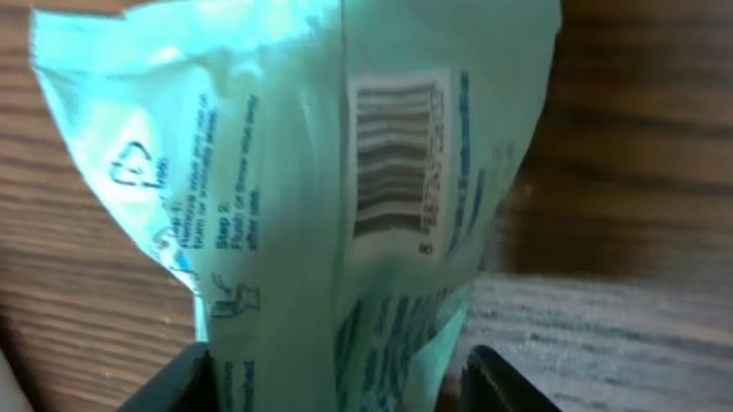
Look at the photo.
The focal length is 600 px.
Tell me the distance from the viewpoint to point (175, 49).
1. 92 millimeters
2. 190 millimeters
1. 92 millimeters
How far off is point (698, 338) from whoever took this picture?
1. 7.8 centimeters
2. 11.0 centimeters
2. 11.0 centimeters
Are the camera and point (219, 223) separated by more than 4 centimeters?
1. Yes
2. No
1. Yes
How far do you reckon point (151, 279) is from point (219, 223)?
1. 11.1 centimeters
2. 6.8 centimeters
2. 6.8 centimeters
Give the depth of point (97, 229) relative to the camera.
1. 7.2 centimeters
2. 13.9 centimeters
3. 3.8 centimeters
2. 13.9 centimeters
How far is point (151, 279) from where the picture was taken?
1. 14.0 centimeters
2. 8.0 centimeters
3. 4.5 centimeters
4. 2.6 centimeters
1. 14.0 centimeters
